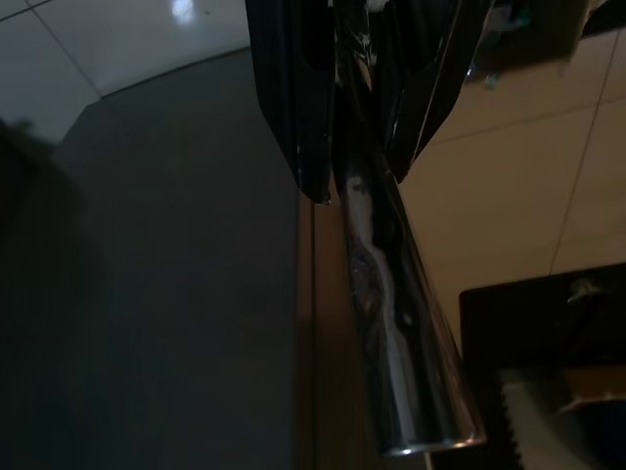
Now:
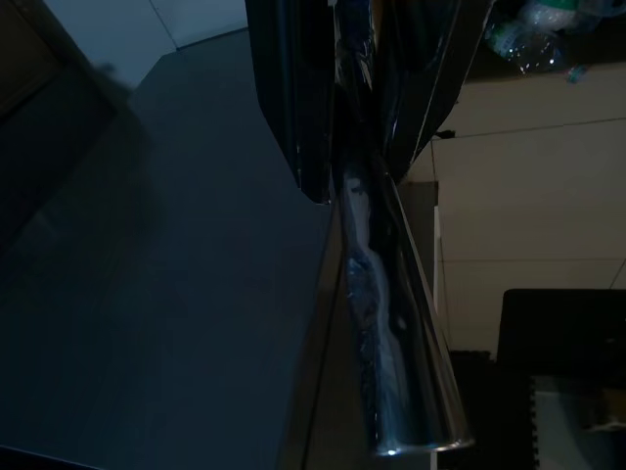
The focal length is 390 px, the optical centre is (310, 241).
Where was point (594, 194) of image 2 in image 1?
[522, 189]
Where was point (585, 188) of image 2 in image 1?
[513, 185]
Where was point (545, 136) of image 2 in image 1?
[471, 142]
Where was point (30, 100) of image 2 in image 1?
out of view
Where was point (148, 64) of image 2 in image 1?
[70, 116]
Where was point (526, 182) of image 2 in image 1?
[462, 187]
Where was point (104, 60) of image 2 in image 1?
[18, 116]
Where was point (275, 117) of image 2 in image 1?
on the gripper
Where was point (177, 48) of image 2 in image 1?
[102, 97]
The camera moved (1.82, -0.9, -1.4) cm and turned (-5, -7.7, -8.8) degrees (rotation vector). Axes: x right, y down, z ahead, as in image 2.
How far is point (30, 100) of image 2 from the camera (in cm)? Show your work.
Same point in image 1: out of view, so can't triangulate
Depth ≈ 83.3 cm
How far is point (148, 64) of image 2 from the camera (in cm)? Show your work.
Same point in image 1: (70, 116)
Lens distortion: small
Corrected for the turn = (70, 116) rotated by (5, 7.7, 8.8) degrees = (153, 57)
Disparity in y = 57 - 64 = -7 px, too small to triangulate
Depth ≈ 88.7 cm
